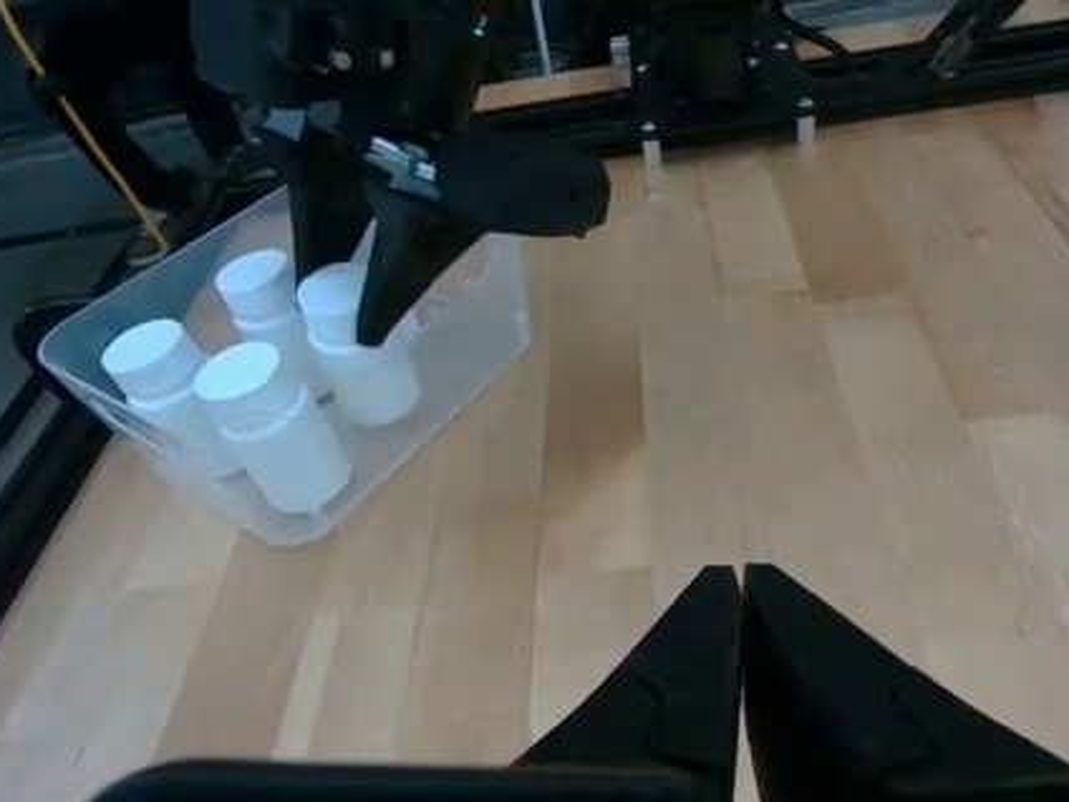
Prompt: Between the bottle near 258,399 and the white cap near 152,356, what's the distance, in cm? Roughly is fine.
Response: Approximately 6 centimetres

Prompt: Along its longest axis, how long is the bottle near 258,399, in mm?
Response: Approximately 74 millimetres

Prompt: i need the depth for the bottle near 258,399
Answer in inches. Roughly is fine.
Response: Approximately 13 inches

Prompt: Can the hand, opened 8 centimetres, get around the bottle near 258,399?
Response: Yes

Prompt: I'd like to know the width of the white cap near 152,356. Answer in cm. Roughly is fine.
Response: Approximately 3 centimetres

